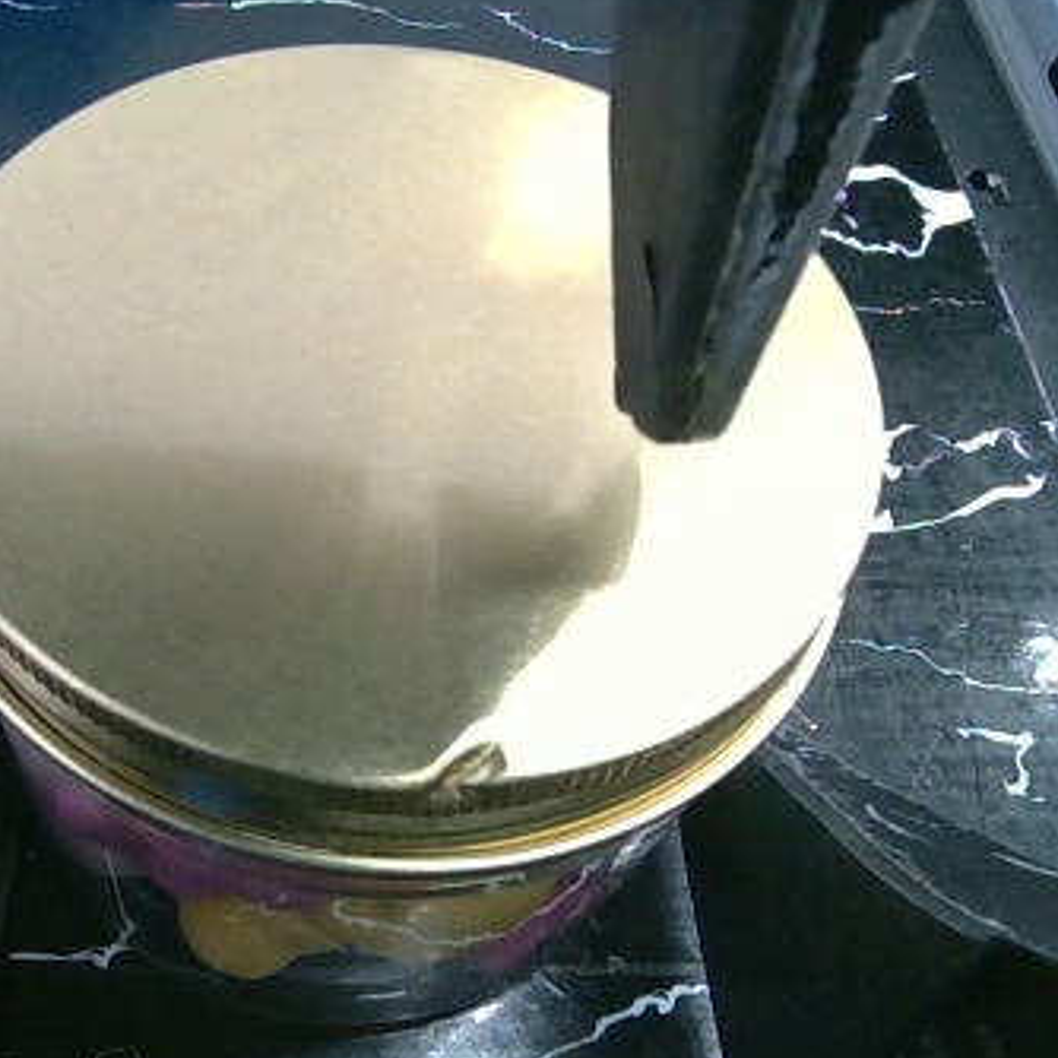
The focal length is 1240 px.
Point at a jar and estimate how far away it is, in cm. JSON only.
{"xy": [359, 641], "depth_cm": 8.8}
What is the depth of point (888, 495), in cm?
19.1
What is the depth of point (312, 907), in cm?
10.0
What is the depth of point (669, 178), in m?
0.070
